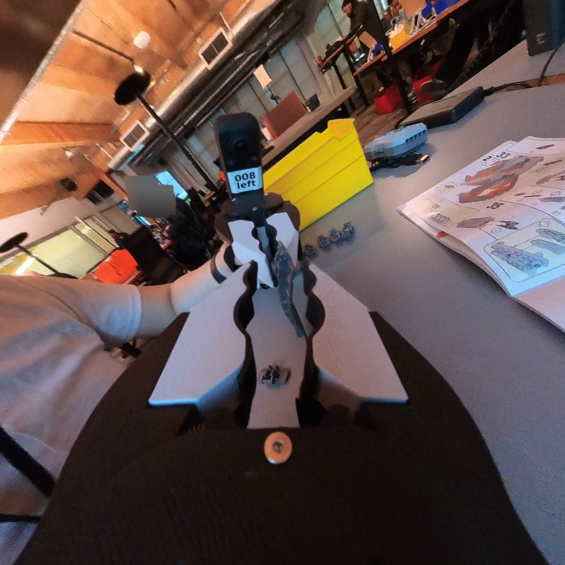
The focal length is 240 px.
[request] The spot at pixel (233, 357) closer than the spot at pixel (13, 192)? Answer yes or no.
[reply] yes
[request] How far off is the spot at pixel (407, 338) from whoever took this picture in centimeters? Number only.
[reply] 17.2
[request] Need depth of the spot at pixel (18, 257) from the camera. I need it in centimeters. Number only.
[reply] 450.3
[request] What's the distance to the spot at pixel (524, 224) from the camera position in centimeters? Number only.
[reply] 15.4
[request] Report the depth value at the spot at pixel (276, 16). I need it in centimeters. Number only.
[reply] 491.7
